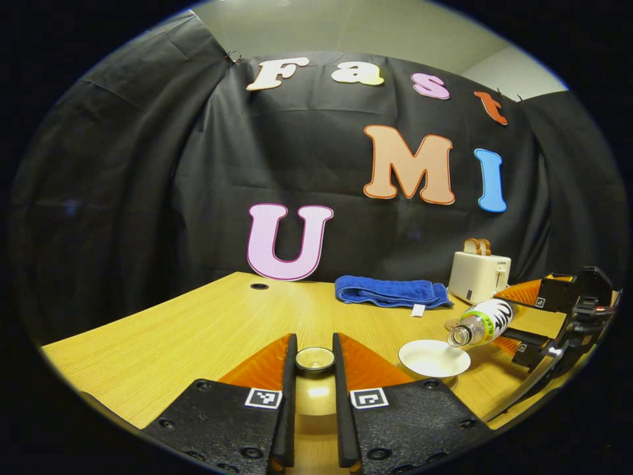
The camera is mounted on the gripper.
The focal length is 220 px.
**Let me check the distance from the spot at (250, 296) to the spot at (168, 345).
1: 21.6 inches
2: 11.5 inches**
2

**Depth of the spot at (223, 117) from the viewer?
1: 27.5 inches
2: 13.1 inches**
1

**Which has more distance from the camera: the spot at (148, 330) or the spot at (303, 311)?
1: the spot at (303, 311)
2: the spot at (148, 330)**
1

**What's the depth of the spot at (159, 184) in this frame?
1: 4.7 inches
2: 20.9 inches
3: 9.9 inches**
2

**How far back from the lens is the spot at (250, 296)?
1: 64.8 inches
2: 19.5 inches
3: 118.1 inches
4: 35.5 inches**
2

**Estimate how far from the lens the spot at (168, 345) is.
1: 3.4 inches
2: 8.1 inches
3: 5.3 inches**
2

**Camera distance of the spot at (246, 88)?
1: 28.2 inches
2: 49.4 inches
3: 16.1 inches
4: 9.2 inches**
1

